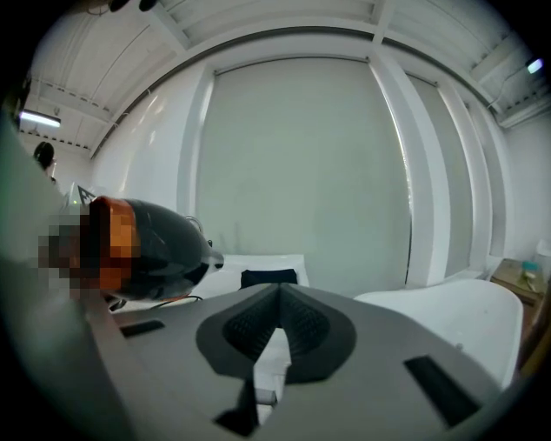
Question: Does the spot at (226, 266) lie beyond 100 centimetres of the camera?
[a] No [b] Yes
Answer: [a] No

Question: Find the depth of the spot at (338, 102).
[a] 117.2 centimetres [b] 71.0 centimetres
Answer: [b] 71.0 centimetres

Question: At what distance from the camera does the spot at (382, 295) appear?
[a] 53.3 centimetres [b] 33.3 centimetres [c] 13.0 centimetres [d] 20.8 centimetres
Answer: [a] 53.3 centimetres

